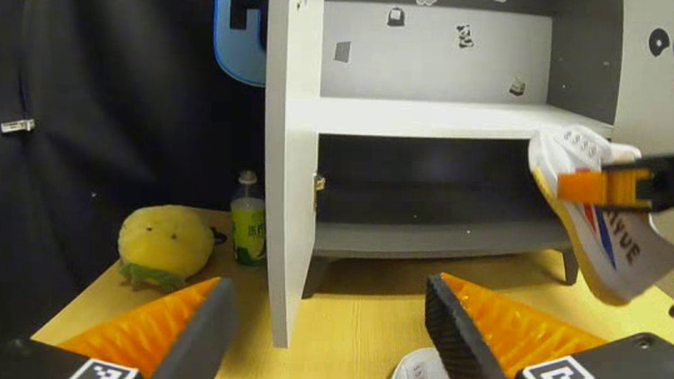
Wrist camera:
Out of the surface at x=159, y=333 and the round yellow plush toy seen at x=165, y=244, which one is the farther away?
the round yellow plush toy seen at x=165, y=244
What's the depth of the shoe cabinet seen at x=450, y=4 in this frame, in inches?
27.3 inches
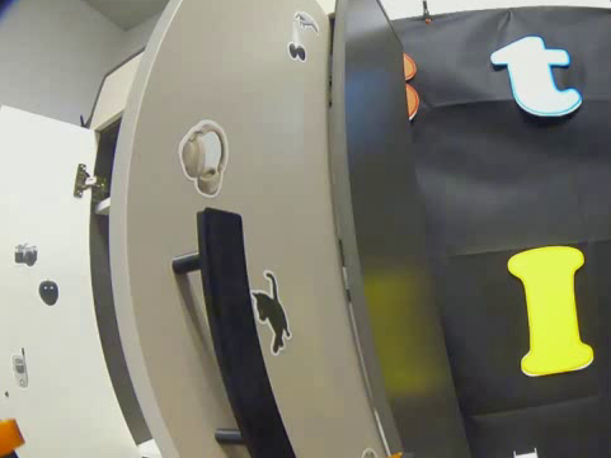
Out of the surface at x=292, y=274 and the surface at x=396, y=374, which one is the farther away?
the surface at x=396, y=374
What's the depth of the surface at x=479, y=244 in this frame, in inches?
29.1 inches
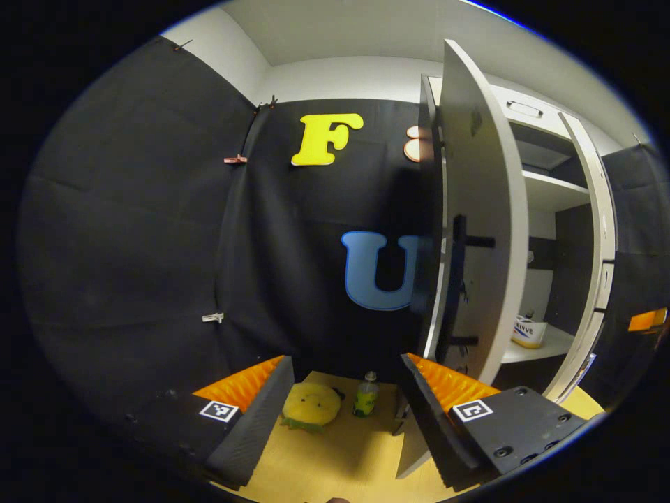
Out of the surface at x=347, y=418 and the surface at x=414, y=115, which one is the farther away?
the surface at x=414, y=115
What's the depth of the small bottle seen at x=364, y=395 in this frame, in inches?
19.1 inches
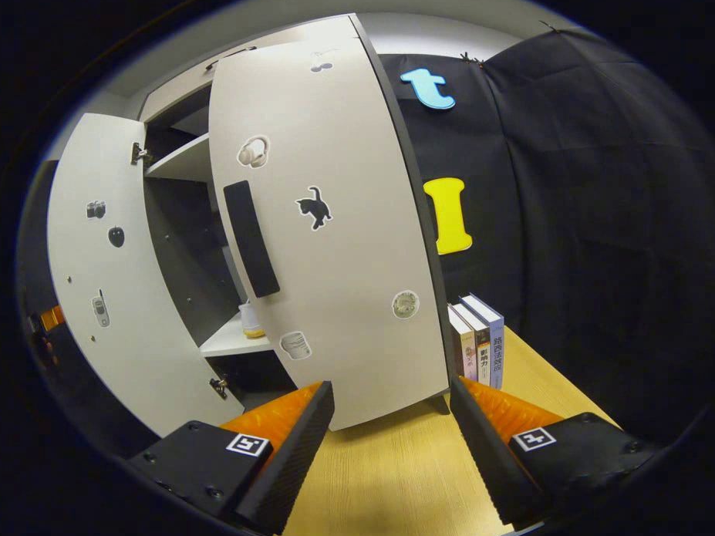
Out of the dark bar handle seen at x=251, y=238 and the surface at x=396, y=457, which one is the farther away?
the surface at x=396, y=457
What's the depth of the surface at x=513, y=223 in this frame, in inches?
32.4 inches
